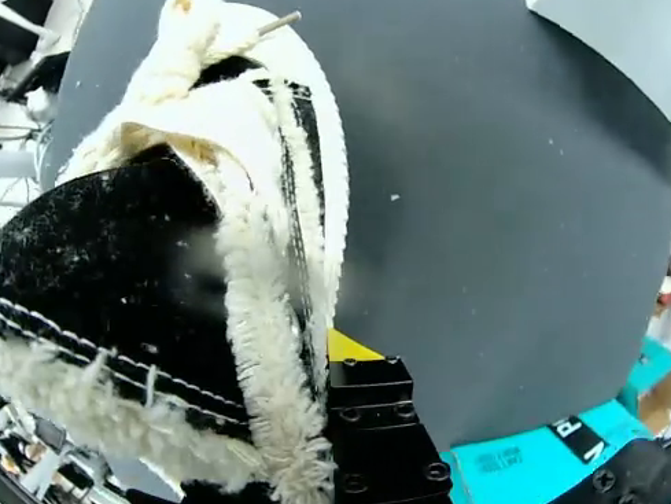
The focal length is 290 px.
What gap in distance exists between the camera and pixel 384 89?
0.143m

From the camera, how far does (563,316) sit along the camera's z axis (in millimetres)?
177

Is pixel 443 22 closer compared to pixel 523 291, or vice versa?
pixel 443 22

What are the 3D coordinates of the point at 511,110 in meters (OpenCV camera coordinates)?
(0.114, -0.087, 0.144)

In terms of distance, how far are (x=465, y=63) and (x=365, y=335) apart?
0.181 metres

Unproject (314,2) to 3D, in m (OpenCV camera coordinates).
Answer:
(-0.010, -0.152, 0.128)

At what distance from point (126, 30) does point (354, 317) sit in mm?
268

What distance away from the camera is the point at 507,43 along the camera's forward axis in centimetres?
13.3

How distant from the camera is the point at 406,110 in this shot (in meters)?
0.146

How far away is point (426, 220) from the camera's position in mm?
161

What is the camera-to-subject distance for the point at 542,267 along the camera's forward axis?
0.167m

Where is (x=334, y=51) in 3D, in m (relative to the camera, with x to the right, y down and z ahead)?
(0.001, -0.114, 0.137)

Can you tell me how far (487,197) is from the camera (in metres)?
0.157

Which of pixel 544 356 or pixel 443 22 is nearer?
pixel 443 22

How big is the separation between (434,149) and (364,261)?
76mm

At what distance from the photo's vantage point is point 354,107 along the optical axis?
145 millimetres

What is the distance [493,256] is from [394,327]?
0.077 m

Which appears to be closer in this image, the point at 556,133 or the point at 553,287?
the point at 556,133

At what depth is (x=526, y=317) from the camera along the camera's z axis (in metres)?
0.176

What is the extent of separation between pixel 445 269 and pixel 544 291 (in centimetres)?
8.9

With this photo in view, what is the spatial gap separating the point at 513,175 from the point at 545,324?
0.392 feet
